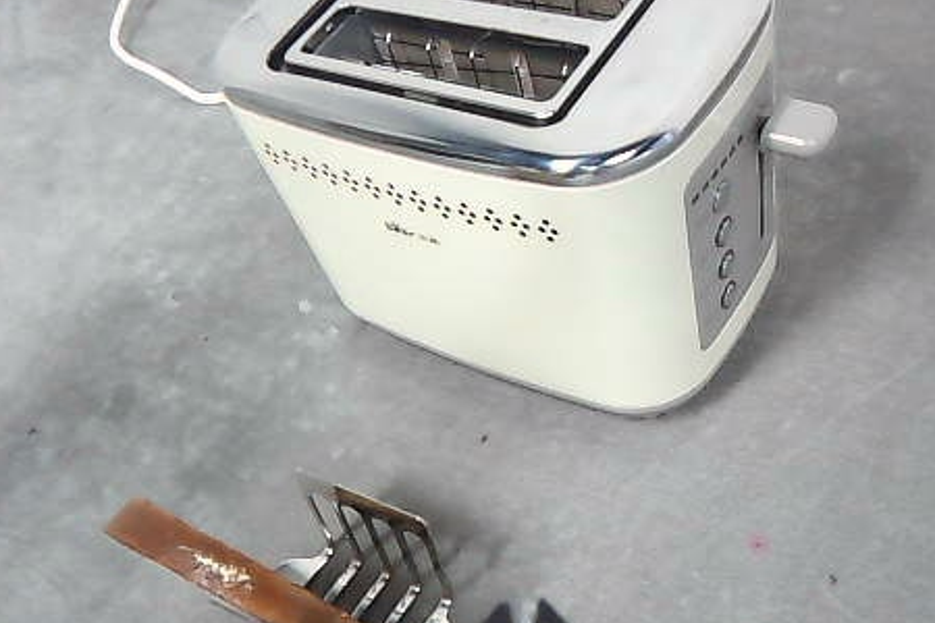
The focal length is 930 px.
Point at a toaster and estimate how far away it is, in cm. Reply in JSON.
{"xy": [518, 148], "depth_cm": 35.8}
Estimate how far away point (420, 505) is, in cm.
49.6
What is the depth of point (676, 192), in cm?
36.6
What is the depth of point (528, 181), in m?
0.361
